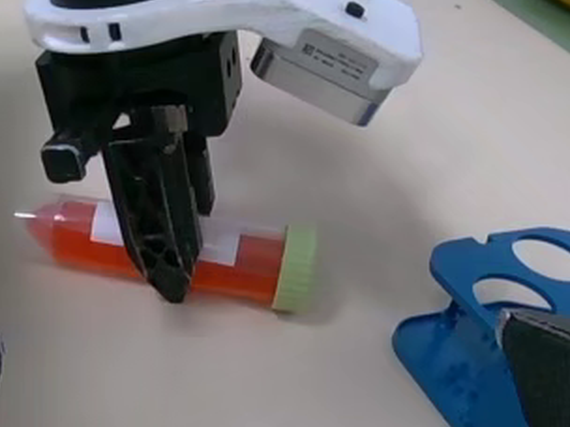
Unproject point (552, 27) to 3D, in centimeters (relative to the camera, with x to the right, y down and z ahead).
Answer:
(21.9, -15.3, 68.0)

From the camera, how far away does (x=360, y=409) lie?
0.846 feet

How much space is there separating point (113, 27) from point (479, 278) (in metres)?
0.145

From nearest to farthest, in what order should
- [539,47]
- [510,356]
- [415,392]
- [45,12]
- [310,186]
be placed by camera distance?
[510,356]
[45,12]
[415,392]
[310,186]
[539,47]

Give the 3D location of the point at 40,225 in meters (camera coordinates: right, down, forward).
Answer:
(-0.091, 0.004, 0.271)

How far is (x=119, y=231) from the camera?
0.270 metres

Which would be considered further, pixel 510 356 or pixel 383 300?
pixel 383 300

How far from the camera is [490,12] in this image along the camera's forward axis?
687 millimetres

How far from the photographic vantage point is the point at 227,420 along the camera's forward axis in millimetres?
238

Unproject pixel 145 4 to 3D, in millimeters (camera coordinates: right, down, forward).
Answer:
(-40, -59, 215)

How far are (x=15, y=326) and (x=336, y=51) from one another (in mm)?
139

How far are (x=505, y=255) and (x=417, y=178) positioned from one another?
12.8cm

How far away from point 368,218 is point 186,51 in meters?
0.154

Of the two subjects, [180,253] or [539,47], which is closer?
[180,253]

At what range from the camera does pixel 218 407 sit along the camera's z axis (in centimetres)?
24.1

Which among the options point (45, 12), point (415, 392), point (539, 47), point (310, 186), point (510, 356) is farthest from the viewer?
point (539, 47)

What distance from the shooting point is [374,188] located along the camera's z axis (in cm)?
38.1

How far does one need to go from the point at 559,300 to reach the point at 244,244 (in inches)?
4.31

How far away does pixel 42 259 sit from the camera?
11.01 inches

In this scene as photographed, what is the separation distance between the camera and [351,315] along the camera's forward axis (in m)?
0.297

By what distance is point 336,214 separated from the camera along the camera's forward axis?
35.3cm

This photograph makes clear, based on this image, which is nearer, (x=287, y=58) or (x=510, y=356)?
(x=510, y=356)

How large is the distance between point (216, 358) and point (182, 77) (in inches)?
3.82
